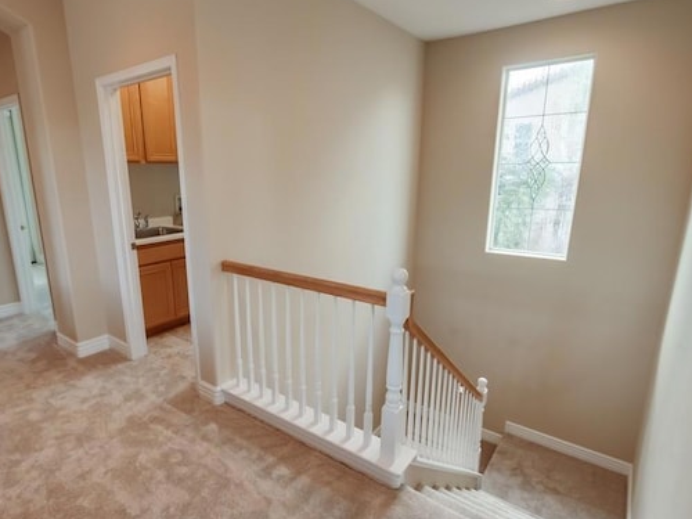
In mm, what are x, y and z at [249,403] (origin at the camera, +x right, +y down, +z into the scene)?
(-595, 879, 2328)

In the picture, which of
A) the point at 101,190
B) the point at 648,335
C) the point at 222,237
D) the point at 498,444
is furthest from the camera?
the point at 498,444

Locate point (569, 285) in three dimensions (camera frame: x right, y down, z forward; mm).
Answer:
(2083, 250, 3905)

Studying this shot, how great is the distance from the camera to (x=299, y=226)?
283 centimetres

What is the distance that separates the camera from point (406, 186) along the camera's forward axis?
4.27m

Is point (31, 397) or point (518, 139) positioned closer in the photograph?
point (31, 397)

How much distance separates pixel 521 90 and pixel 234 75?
2.95 meters

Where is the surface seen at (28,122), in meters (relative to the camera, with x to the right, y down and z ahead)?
(-2.43, -1.05, 2.78)

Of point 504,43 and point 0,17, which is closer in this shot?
point 0,17

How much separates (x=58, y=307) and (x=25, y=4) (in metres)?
2.21

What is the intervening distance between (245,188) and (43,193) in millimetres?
1803

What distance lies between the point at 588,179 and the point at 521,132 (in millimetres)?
760

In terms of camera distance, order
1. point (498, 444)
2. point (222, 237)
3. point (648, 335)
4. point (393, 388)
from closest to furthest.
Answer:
point (393, 388) → point (222, 237) → point (648, 335) → point (498, 444)

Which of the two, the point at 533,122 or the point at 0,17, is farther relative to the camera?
the point at 533,122

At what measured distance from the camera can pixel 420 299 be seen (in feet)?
15.9

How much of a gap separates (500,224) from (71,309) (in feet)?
13.4

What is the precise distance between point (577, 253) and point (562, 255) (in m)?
0.14

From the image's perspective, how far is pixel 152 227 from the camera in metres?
4.05

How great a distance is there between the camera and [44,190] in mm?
2813

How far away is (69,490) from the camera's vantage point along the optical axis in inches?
66.9

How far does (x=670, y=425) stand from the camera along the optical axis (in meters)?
2.18

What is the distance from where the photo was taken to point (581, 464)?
4.04 m

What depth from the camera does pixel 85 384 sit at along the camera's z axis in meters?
2.59
